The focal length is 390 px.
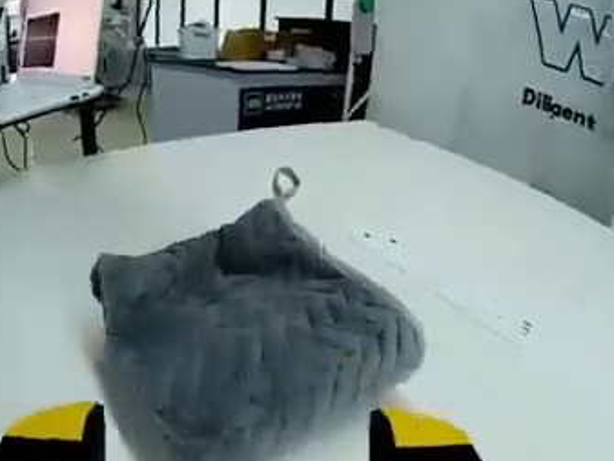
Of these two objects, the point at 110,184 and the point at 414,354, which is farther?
the point at 110,184

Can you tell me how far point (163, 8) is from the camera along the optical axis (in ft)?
16.966

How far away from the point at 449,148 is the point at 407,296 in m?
2.514

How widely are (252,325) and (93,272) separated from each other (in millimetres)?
114

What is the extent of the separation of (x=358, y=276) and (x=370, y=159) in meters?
0.550

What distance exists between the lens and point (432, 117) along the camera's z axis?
2623 mm

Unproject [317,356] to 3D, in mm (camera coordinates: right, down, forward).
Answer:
(8, 71, 210)

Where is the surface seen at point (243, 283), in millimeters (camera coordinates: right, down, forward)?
(-46, 39, 278)

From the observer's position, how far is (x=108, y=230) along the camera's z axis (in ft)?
1.365

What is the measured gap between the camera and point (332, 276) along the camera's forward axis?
0.909ft

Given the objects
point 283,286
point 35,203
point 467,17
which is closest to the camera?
point 283,286

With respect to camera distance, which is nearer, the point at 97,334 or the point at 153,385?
the point at 153,385

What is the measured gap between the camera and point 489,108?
93.24 inches

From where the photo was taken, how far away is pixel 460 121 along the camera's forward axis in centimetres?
251.4

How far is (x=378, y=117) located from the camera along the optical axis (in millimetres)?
2883

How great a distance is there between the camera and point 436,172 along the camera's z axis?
30.65 inches

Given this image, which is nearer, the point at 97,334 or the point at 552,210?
the point at 97,334

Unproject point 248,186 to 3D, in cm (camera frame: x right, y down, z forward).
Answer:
(-8.8, -6.7, 57.8)

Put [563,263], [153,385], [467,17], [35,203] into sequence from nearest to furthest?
[153,385] < [35,203] < [563,263] < [467,17]

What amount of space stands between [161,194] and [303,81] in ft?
7.020

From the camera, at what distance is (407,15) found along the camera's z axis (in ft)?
8.144

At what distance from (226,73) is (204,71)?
0.235m

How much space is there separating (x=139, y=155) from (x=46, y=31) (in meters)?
0.342
